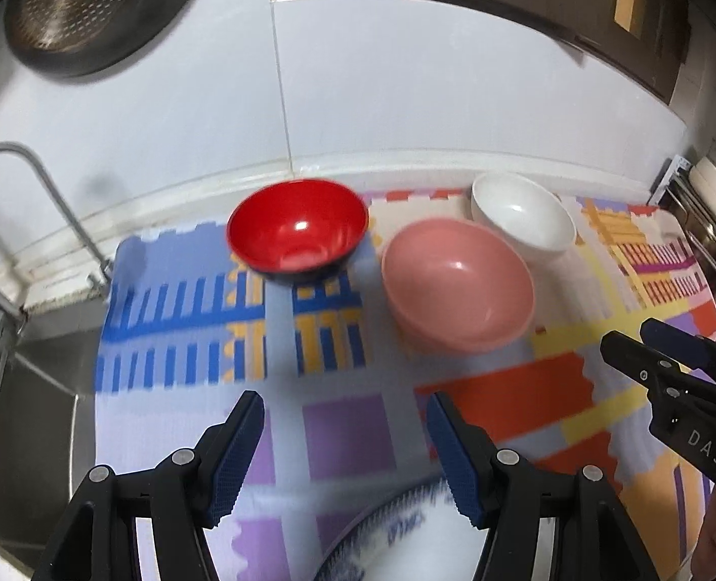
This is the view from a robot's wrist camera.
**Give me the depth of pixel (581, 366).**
23.0 cm

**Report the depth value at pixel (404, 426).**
20.3 cm

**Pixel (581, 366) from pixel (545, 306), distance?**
7.1 cm

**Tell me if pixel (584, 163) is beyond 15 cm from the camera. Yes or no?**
yes

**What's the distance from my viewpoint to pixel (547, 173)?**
35.7 cm

